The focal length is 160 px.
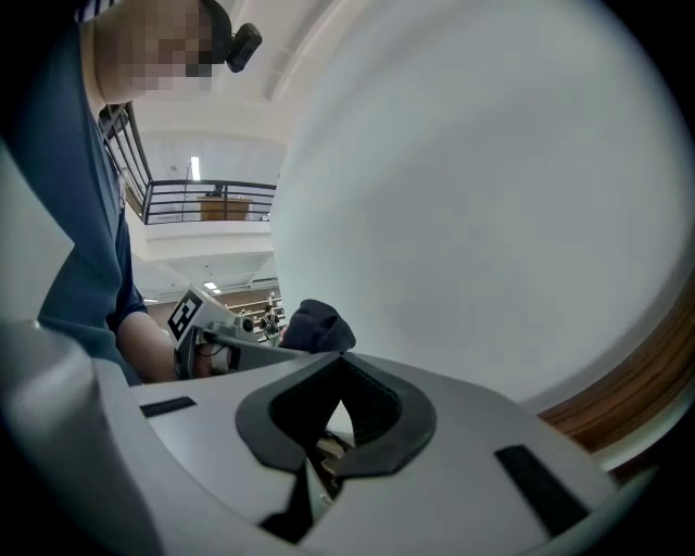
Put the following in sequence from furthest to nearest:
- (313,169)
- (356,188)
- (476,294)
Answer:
1. (313,169)
2. (356,188)
3. (476,294)

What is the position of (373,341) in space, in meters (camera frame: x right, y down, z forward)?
(0.057, 0.149, 0.356)

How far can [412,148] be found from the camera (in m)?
0.220

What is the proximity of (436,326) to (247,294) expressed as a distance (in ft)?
23.402

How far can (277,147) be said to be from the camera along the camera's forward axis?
402.9 cm

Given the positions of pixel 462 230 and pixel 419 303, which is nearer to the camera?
pixel 462 230

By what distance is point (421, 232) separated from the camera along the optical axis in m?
0.240

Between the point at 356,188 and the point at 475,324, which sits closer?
the point at 475,324

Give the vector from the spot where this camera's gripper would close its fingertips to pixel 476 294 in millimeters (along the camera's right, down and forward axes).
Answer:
(183, -27, 85)

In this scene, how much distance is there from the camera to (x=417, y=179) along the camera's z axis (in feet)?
0.746

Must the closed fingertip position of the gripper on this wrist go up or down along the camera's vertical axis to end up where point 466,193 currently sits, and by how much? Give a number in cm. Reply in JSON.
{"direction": "up", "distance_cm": 16.4}

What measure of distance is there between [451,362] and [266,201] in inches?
166.07

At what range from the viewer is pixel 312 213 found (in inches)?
18.63

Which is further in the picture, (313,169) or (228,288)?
(228,288)

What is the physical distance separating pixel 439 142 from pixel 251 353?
13.96 inches

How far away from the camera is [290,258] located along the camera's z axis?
0.660 meters

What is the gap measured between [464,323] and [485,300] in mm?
47

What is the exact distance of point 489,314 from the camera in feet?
0.591

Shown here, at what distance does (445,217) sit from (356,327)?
0.303 meters

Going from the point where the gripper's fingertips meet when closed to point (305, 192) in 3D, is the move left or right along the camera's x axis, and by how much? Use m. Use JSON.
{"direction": "left", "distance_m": 0.129}

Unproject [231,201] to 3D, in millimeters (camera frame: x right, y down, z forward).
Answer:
(-2218, -1424, 2600)

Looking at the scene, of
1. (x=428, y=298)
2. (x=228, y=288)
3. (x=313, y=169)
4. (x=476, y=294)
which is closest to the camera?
(x=476, y=294)

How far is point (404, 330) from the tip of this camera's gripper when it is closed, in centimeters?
22.1

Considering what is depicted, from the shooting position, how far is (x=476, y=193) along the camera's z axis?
17.0cm

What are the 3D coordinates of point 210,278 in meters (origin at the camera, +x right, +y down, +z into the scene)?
(-4.173, 0.082, 4.123)

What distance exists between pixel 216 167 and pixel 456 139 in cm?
648.2

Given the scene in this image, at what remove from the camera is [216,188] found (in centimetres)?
246.9
